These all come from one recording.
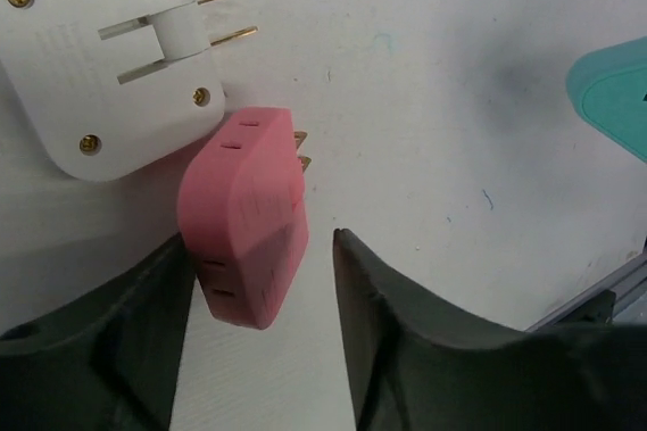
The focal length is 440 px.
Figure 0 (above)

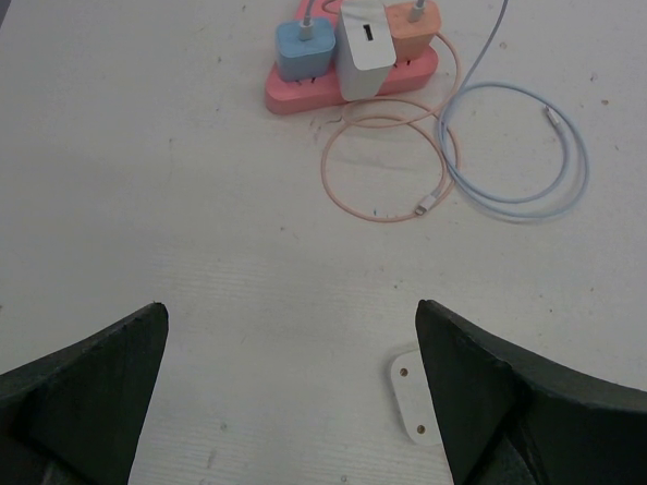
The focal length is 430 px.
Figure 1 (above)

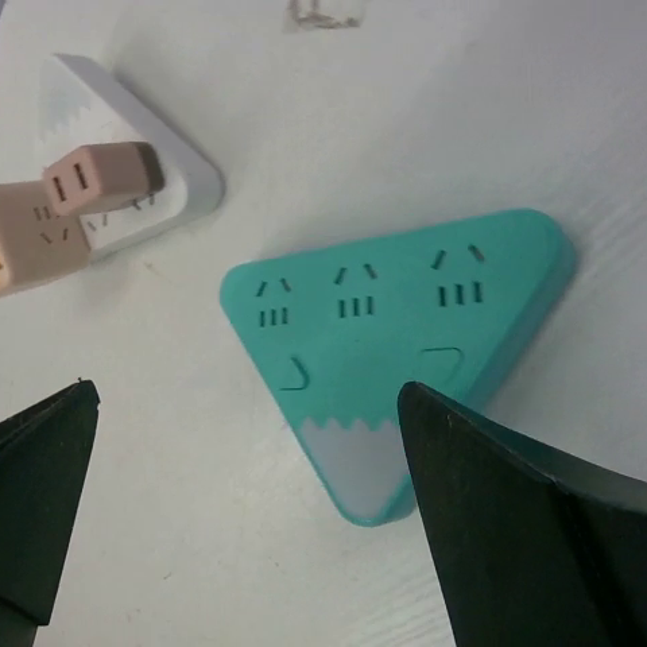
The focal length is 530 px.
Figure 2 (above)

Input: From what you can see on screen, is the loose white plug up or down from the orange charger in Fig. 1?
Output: down
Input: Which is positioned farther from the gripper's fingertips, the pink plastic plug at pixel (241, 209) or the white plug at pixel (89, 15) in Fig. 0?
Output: the white plug
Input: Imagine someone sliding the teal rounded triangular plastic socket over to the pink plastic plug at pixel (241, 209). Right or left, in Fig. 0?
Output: left
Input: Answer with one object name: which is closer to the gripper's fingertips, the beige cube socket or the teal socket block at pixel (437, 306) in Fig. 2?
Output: the teal socket block
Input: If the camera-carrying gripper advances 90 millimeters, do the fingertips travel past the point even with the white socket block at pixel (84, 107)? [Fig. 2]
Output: nope
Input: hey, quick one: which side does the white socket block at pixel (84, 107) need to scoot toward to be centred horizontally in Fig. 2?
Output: right
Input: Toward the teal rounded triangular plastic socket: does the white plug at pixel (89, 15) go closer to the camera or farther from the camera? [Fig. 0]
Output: farther
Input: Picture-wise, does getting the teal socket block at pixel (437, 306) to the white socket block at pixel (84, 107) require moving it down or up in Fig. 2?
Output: up
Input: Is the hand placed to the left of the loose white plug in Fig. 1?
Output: yep
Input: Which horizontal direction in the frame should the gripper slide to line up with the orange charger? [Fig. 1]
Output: right
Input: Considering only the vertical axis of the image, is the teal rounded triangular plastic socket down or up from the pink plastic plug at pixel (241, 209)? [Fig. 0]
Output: up
